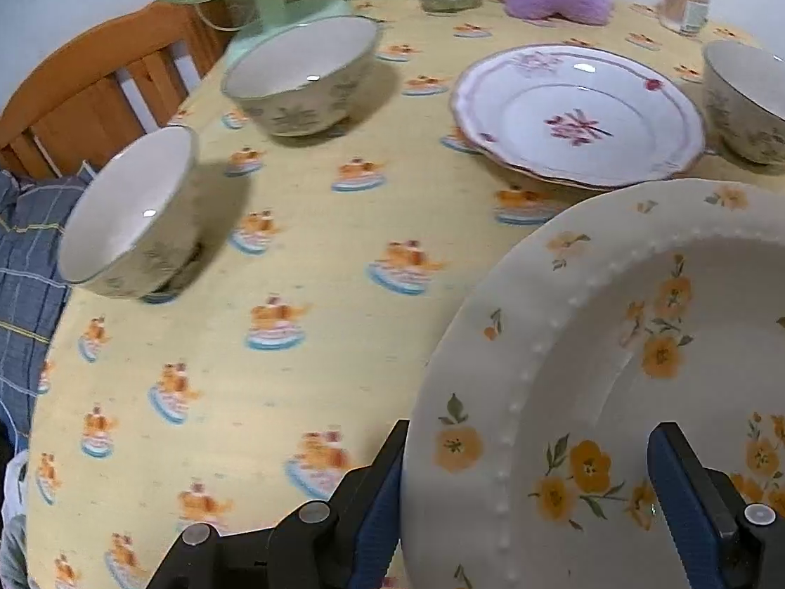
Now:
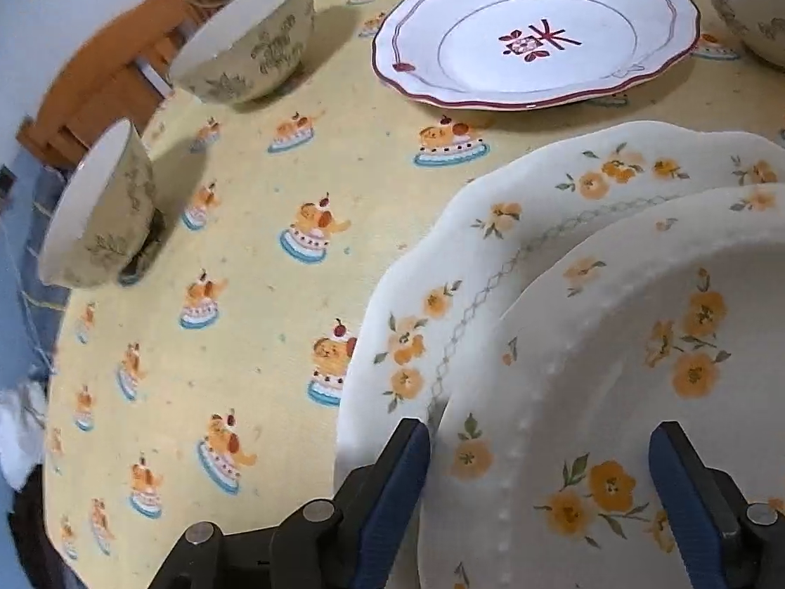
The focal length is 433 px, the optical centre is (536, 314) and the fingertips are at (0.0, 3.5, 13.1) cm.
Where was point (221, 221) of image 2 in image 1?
[287, 248]
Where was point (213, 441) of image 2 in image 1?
[311, 458]
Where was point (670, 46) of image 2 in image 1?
[689, 151]
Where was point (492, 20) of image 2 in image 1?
[537, 102]
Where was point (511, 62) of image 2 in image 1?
[560, 144]
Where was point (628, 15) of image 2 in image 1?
[645, 115]
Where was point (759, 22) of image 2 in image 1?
[747, 132]
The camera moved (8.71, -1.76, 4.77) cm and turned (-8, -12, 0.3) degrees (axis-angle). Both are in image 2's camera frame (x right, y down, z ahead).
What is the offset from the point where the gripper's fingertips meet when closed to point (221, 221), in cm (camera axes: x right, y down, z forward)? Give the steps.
In image 1: (287, 248)
Lens distortion: too large to triangulate
Estimated depth ≈ 20.6 cm
Right of the camera ≈ -19.0 cm
Down from the camera ≈ -5.6 cm
From the fingertips = (right, down, depth) - fingertips = (-19.0, -5.6, 20.6) - (0.0, 3.5, 13.1) = (-19.0, -9.1, 7.5) cm
Between the fingers? no
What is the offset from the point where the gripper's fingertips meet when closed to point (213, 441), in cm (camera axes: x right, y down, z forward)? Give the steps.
In image 1: (311, 458)
Lens distortion: too large to triangulate
Estimated depth ≈ 15.8 cm
Right of the camera ≈ -15.4 cm
Down from the camera ≈ 6.1 cm
From the fingertips = (right, down, depth) - fingertips = (-15.4, 6.1, 15.8) - (0.0, 3.5, 13.1) = (-15.4, 2.6, 2.7) cm
Between the fingers? no
